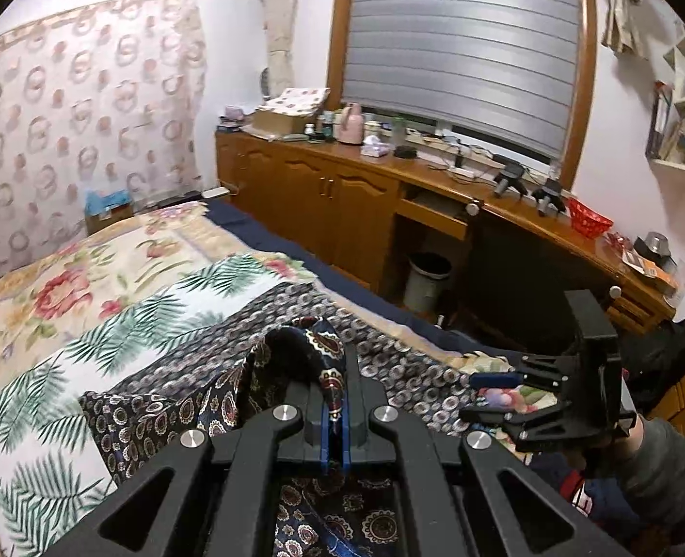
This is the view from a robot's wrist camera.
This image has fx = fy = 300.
<question>I need to know: is the bin at pixel [426, 280] over 72 cm from the camera?
[1] Yes
[2] No</question>
<answer>1</answer>
<question>I need to know: is the palm-leaf sheet at pixel [128, 338] over 80 cm from the camera?
[1] Yes
[2] No</question>
<answer>2</answer>
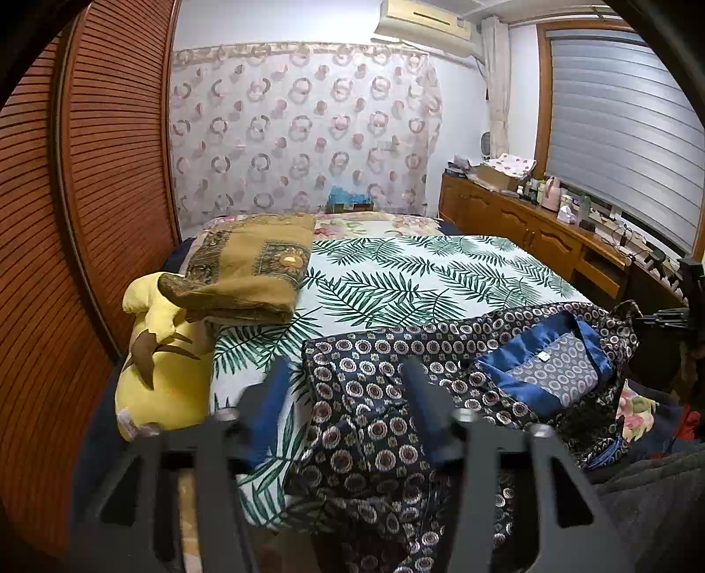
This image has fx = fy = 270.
<question>I need to know: is the yellow plush toy at pixel [162, 366] over 59 cm from the camera?
[1] Yes
[2] No</question>
<answer>2</answer>
<question>I need to know: is the patterned garment at pixel [440, 375] over 20 cm from the camera?
[1] Yes
[2] No</question>
<answer>1</answer>
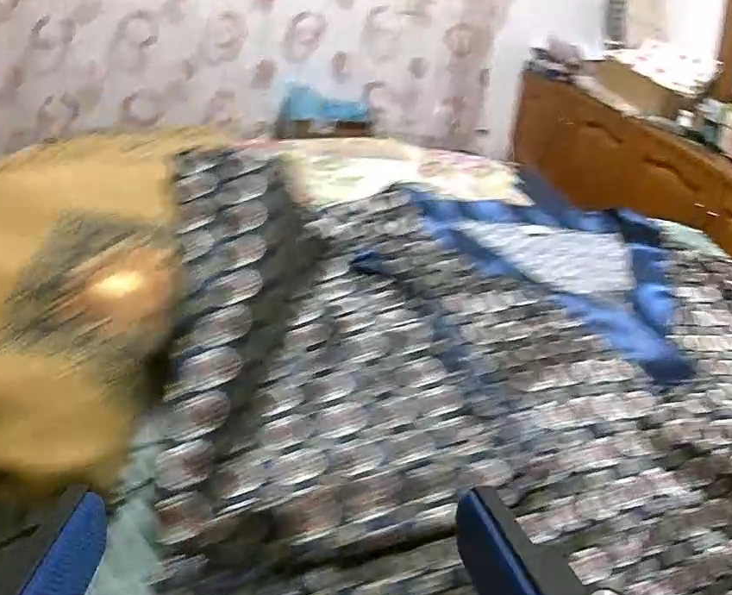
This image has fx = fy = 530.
<question>I need to know: is the folded mustard cloth at pixel [17, 341] over 12 cm from the camera?
[1] Yes
[2] No</question>
<answer>1</answer>
<question>I need to know: is point [481, 518] over 20 cm from the camera?
[1] Yes
[2] No</question>
<answer>2</answer>
